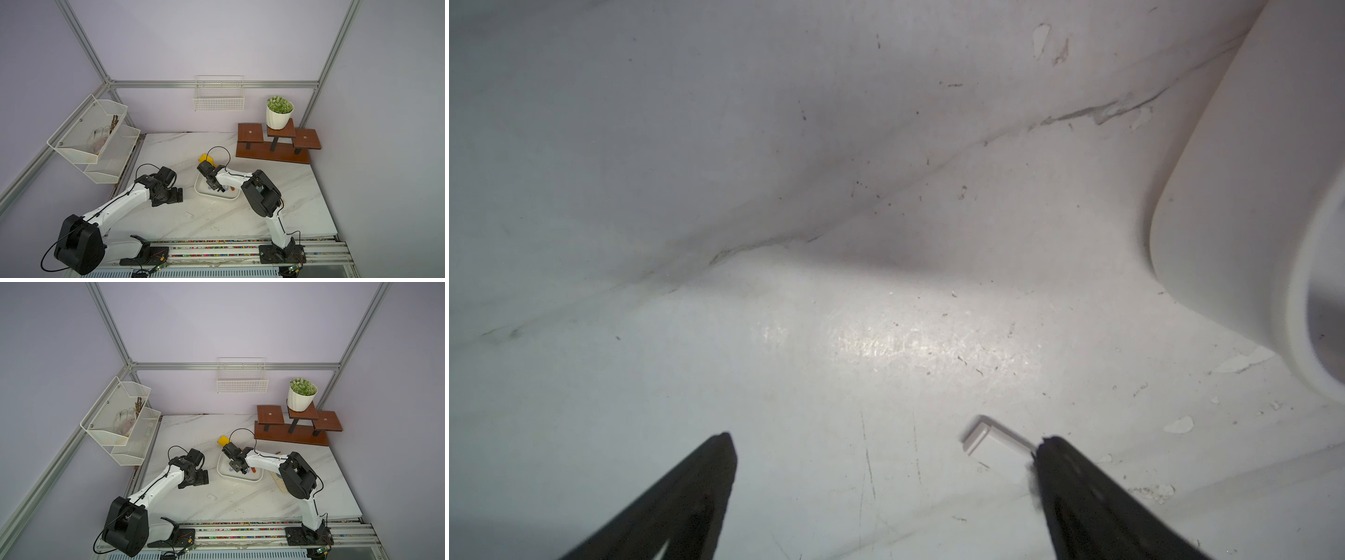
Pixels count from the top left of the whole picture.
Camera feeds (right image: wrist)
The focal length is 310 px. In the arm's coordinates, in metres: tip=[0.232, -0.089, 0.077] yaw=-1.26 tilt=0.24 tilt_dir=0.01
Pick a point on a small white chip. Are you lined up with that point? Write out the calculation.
Small white chip: at (981, 436)
Spot straight below the gripper: (881, 352)
Offset right in the picture ≈ 0.054 m
Offset up in the picture ≈ -0.050 m
Picture right, in the arm's axes = (cos(yaw), sin(yaw)) = (cos(-1.26), sin(-1.26)) = (0.306, -0.952)
Picture up, in the arm's axes = (-sin(yaw), cos(yaw)) = (0.952, 0.306)
Move = offset right × picture right + offset up × picture up = 0.054 × (0.306, -0.952) + (-0.050) × (0.952, 0.306) = (-0.031, -0.067) m
Goal = tip + move = (0.232, -0.089) + (-0.031, -0.067) = (0.201, -0.156) m
Distance to move = √((-0.031)² + (-0.067)²) = 0.074 m
Lined up (within 0.02 m)? 0.074 ≥ 0.02, so no
